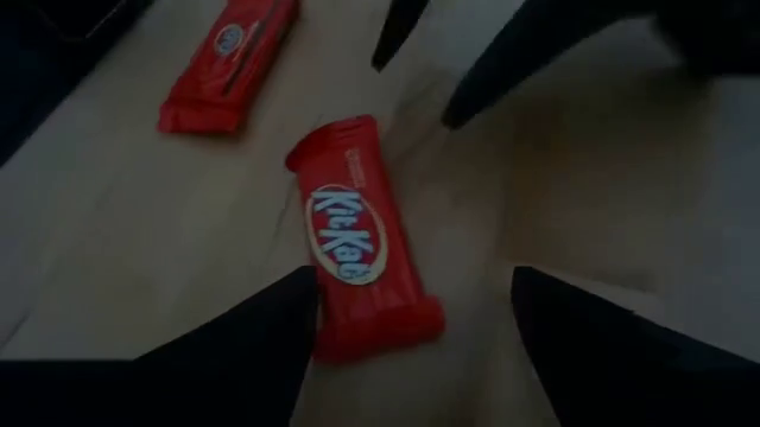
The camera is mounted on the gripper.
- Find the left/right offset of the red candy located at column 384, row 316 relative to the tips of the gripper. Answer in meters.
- Left: 0.011 m
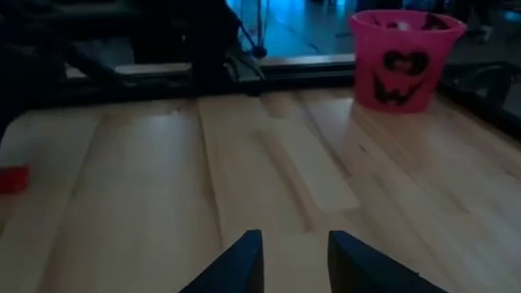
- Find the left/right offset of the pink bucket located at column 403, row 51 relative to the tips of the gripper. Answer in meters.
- Right: 0.168 m
